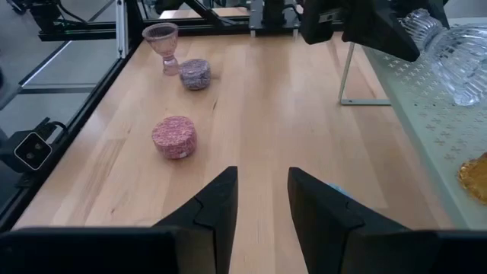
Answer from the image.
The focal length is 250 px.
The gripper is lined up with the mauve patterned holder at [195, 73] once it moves 9.9 centimetres to the left and 0.3 centimetres up.
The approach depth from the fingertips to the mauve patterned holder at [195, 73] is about 37.6 centimetres.
